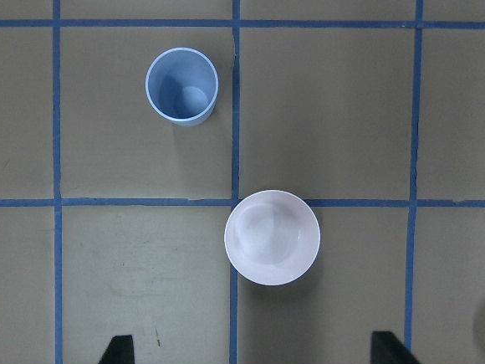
range to the bowl (meters): 0.526
the bowl width, estimated (meters): 0.121
